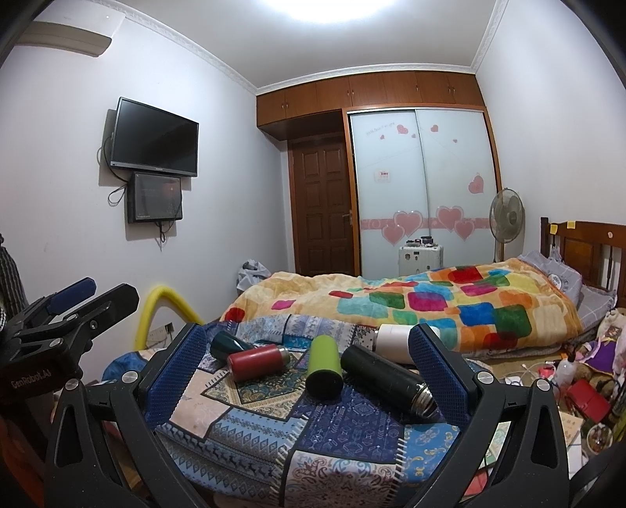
Which would the camera see as farther away: pixel [310, 313] or pixel [186, 141]? Answer: Pixel [186, 141]
please estimate depth for pixel [137, 346]
Use inches. Round it. Answer: 43 inches
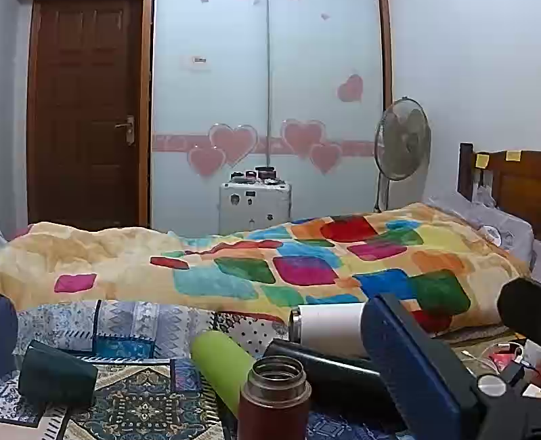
Which would the camera see as farther away: pixel [56, 392] or pixel [408, 194]? Answer: Pixel [408, 194]
please estimate depth for pixel [356, 281]
Use inches. Round it. Answer: 41 inches
